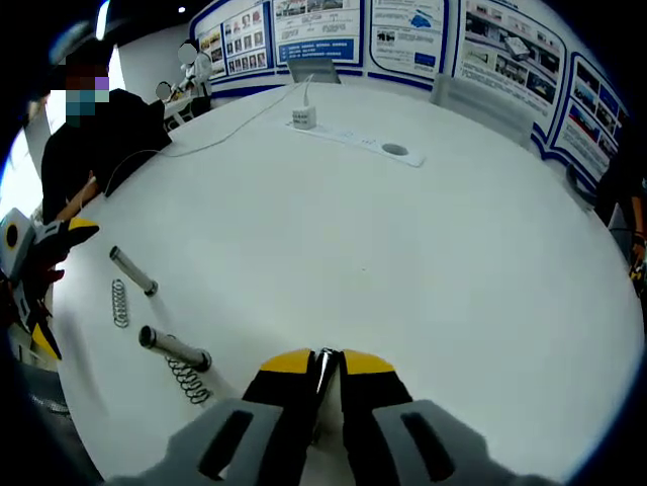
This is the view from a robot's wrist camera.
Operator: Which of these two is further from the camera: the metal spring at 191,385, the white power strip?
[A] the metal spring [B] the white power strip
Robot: [B] the white power strip
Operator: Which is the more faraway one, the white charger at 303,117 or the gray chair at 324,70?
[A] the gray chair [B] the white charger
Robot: [A] the gray chair
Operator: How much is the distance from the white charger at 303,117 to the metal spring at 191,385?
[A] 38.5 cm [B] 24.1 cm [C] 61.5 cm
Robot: [A] 38.5 cm
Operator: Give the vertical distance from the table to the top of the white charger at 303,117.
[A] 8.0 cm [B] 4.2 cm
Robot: [B] 4.2 cm
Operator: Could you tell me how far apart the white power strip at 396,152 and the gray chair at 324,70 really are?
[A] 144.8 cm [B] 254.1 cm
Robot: [A] 144.8 cm
